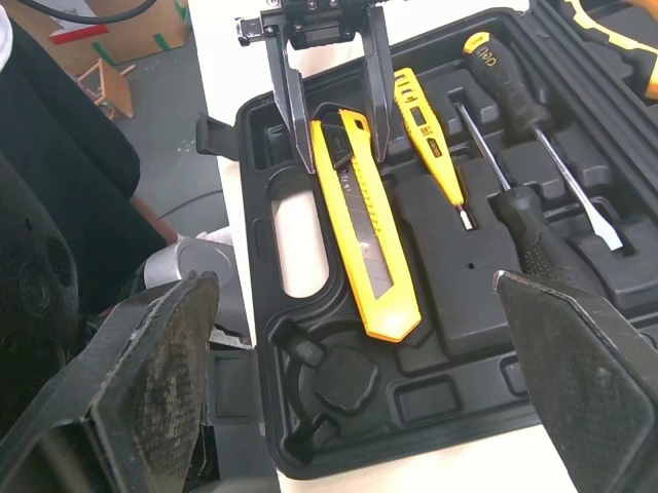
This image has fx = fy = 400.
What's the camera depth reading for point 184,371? ~7.5 cm
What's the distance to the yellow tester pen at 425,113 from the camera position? ~23.4 cm
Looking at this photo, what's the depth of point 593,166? ~19.0 cm
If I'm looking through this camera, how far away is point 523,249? ~18.3 cm
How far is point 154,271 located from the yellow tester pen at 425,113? ~28.5 cm
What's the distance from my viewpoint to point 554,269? ~16.9 cm
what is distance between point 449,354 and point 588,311 ~11.0 cm
